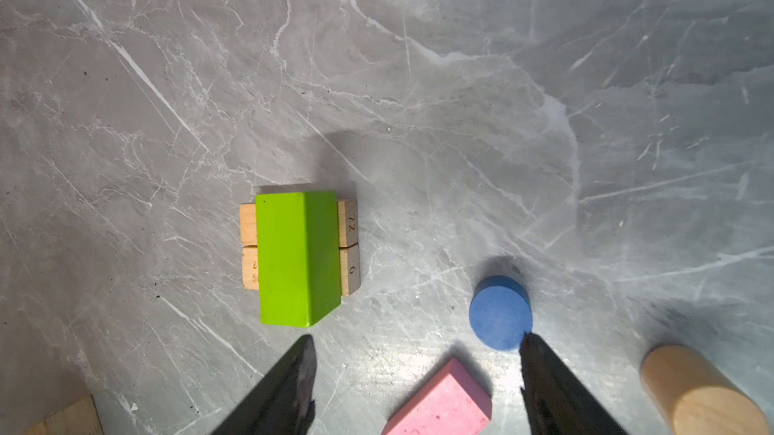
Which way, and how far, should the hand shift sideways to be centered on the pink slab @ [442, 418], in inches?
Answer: I'd say 0.5 inches right.
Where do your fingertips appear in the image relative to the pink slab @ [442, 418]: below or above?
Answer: In the image, the fingertips are above the pink slab @ [442, 418].
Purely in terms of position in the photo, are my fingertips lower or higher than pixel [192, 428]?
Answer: In the photo, the fingertips appear higher than pixel [192, 428].
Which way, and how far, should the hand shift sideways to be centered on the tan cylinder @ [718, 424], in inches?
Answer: I'd say 4.4 inches right.
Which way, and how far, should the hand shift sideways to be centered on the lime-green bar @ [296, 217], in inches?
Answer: I'd say 2.3 inches left.
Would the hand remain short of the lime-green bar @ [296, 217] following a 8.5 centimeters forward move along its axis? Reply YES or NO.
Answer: NO
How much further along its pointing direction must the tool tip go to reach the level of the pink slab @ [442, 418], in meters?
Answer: Around 0.024 meters forward.
